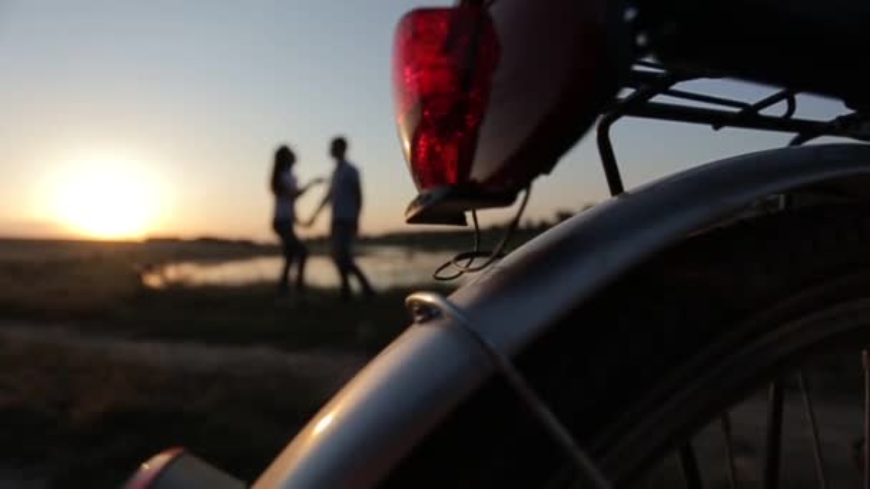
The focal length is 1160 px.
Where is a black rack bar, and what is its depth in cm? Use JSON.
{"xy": [726, 119], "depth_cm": 47.3}
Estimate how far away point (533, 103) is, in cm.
43.0
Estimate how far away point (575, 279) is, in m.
0.430
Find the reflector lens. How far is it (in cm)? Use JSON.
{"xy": [442, 89], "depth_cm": 43.9}
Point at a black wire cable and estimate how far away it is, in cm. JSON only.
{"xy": [478, 250], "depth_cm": 47.4}
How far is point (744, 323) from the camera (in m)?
0.436
